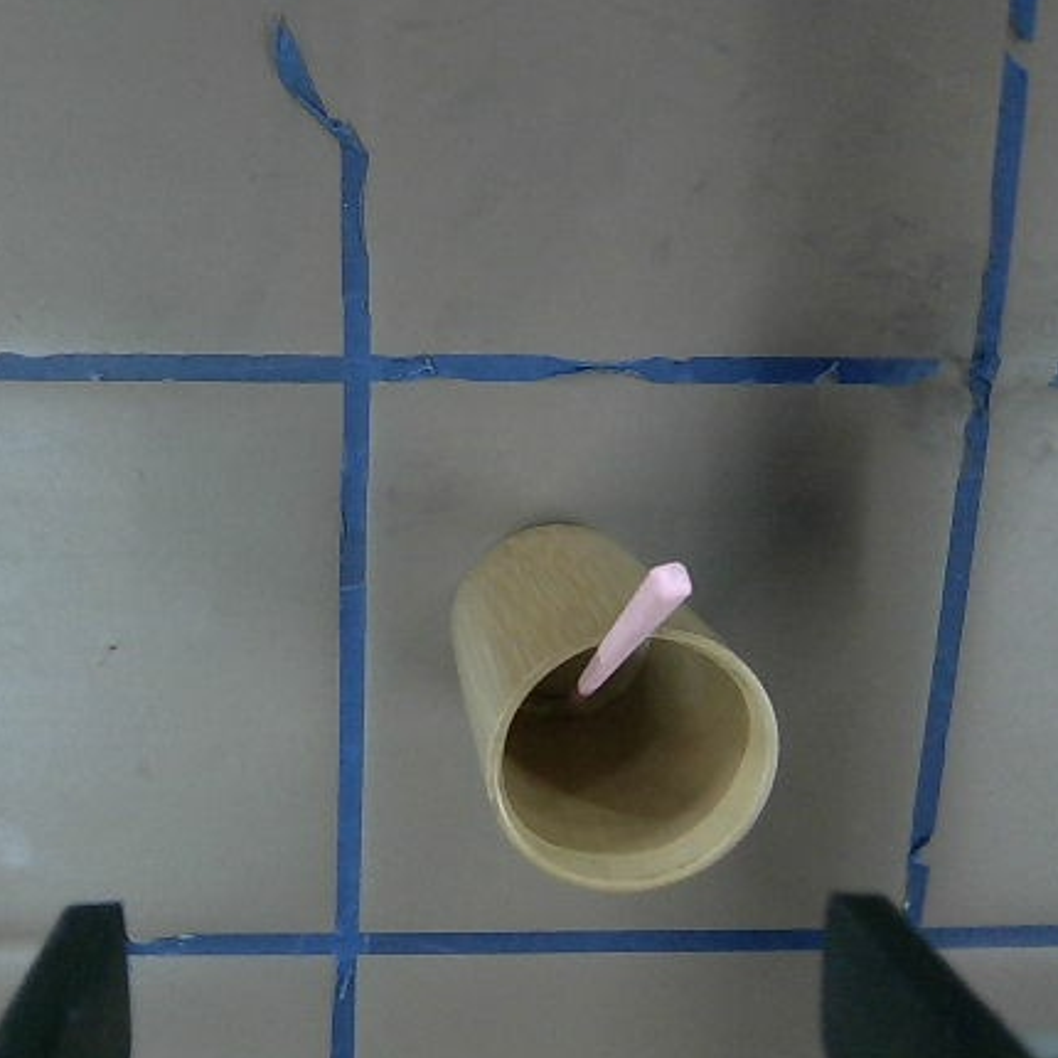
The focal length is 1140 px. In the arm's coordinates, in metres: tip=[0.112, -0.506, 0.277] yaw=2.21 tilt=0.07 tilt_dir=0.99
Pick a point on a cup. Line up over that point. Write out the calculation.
Cup: pixel (621, 788)
Going straight down, the gripper lands at: (399, 547)
Offset right in the picture ~ 0.071 m
Offset up in the picture ~ -0.069 m
Picture right, in the arm's axes = (cos(yaw), sin(yaw)) = (cos(2.21), sin(2.21)) = (-0.597, 0.803)
Picture up, in the arm's axes = (-sin(yaw), cos(yaw)) = (-0.803, -0.597)
Move = offset right * picture right + offset up * picture up = 0.071 * (-0.597, 0.803) + (-0.069) * (-0.803, -0.597) = (0.013, 0.098) m
Target = tip + move = (0.112, -0.506) + (0.013, 0.098) = (0.125, -0.408) m
Distance to move = sqrt(0.013**2 + 0.098**2) = 0.099 m
Already lined up (within 0.02 m)? 0.099 >= 0.02, so no
